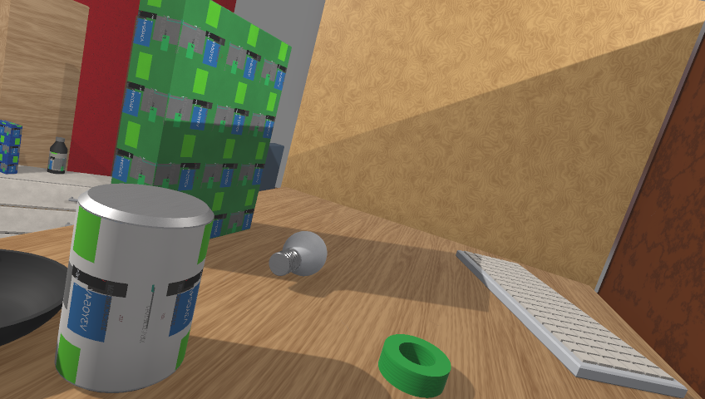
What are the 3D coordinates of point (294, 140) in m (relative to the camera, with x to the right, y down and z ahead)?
(-0.139, -0.141, 0.945)

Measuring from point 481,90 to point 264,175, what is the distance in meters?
1.345

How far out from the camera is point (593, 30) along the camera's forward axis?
2.494 ft

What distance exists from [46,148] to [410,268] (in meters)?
2.113

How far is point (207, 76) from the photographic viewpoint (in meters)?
0.409

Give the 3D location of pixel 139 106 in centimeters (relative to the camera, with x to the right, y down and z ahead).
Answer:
(-20.9, -9.1, 38.6)

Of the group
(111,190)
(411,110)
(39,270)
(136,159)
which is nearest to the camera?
(111,190)

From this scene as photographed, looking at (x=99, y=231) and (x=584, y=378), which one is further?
(x=584, y=378)

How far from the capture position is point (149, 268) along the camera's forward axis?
214 mm

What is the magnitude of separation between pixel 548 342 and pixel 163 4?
53.6 centimetres

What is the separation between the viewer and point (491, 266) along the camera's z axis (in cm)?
68.0

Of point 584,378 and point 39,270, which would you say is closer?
point 39,270

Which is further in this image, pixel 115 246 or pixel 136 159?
pixel 136 159

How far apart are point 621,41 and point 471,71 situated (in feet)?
0.903

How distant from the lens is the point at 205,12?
38.1cm

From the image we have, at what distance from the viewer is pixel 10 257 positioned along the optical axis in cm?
28.8

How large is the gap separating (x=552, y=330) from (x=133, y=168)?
19.60 inches

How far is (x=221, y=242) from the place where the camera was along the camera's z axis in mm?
501

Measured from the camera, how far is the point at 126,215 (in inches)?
8.12

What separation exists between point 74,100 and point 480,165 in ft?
6.869

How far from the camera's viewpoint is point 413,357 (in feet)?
1.129

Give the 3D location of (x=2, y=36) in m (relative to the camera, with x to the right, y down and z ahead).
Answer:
(-1.464, -0.681, 1.645)

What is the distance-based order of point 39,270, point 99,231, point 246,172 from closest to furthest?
point 99,231 < point 39,270 < point 246,172
